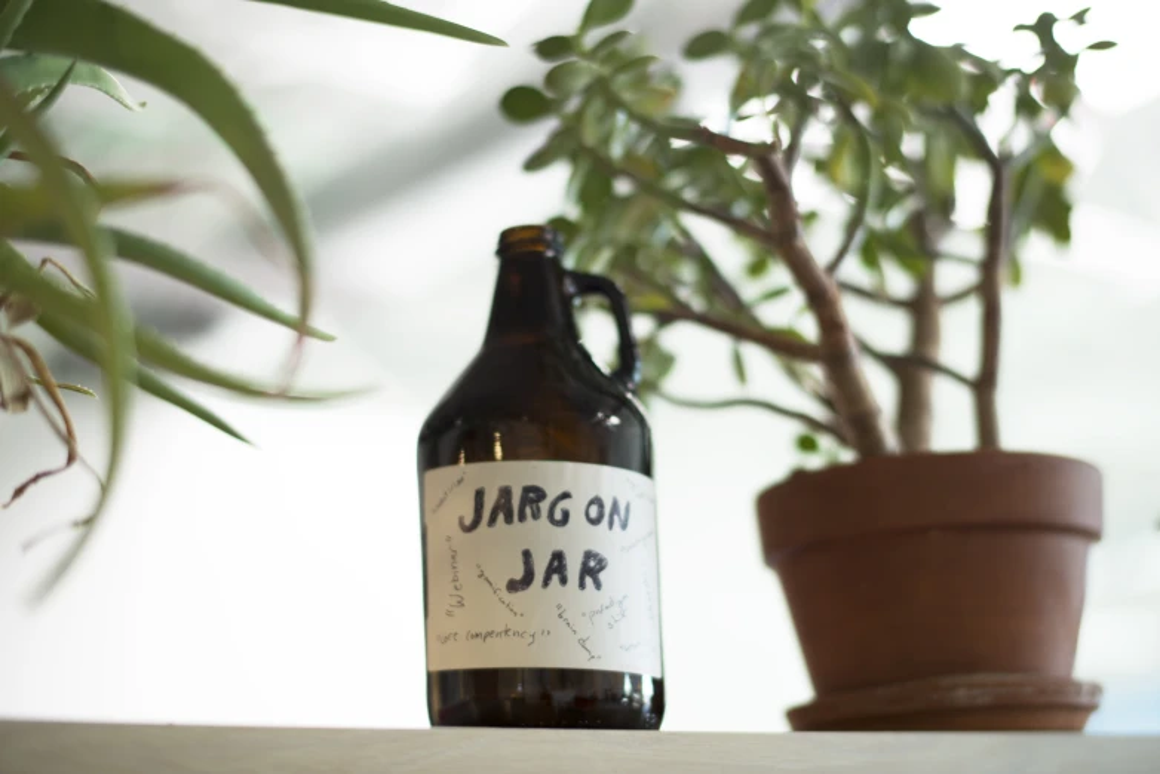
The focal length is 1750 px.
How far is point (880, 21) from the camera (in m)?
1.162
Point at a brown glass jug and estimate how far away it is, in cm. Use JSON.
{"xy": [543, 519], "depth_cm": 92.3}
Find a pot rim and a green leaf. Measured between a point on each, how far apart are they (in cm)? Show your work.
Pot rim: at (929, 501), depth ~ 107.3 cm
Green leaf: at (181, 273), depth ~ 76.9 cm
Offset in the image plane ~ 40.7 cm
Depth offset = 107.3 - 76.9 = 30.4 cm
Straight-line distance = sqrt(offset in the image plane**2 + depth offset**2) = sqrt(40.7**2 + 30.4**2) = 50.8 cm
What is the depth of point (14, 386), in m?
0.758
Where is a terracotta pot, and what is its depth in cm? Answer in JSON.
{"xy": [933, 565], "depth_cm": 107.4}
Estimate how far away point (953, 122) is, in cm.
124.0
